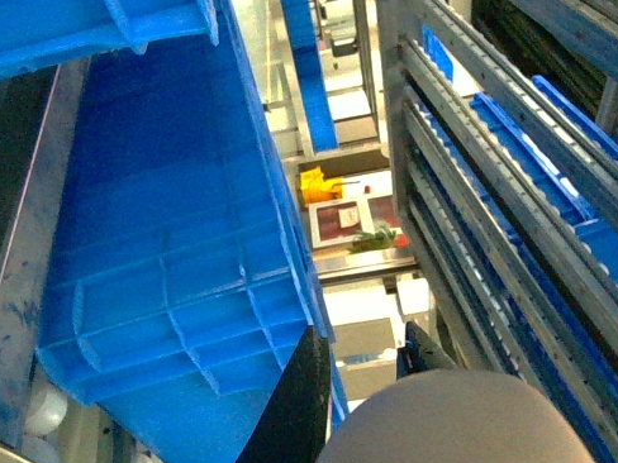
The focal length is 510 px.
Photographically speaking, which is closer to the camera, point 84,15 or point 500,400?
point 500,400

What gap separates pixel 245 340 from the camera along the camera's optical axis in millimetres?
319

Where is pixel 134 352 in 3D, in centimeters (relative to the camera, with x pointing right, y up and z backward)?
(-10.4, -7.3, -30.6)

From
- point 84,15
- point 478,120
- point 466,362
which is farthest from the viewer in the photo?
point 466,362

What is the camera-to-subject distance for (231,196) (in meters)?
0.34

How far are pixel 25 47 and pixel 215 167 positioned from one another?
19.8cm

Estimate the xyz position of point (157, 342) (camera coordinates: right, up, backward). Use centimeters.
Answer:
(-9.0, -6.6, -30.4)

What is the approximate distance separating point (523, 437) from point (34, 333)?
0.29 metres

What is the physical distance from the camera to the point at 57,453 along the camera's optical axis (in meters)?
0.33

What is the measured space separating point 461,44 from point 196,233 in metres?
0.62

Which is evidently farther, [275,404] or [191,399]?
[191,399]

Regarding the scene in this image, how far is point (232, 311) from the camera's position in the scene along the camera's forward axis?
299mm

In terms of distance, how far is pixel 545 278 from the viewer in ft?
2.77

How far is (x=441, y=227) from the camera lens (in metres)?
1.21

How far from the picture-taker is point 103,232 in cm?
33.8

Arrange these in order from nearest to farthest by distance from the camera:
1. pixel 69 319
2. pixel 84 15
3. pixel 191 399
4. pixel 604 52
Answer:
pixel 84 15 → pixel 69 319 → pixel 191 399 → pixel 604 52

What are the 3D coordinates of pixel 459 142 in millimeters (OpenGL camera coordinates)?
(308, 184, -1040)

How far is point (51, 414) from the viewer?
0.32 meters

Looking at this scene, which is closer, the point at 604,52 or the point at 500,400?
the point at 500,400

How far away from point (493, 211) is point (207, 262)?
812 mm

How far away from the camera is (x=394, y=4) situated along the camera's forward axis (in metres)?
1.05

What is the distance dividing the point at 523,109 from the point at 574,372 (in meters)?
0.41

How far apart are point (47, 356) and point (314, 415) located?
0.878 feet
